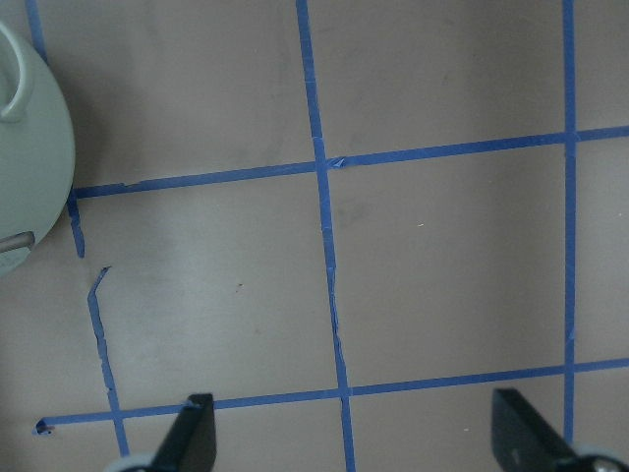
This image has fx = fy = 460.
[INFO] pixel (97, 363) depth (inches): 19
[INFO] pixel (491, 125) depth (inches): 17
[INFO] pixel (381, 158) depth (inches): 17
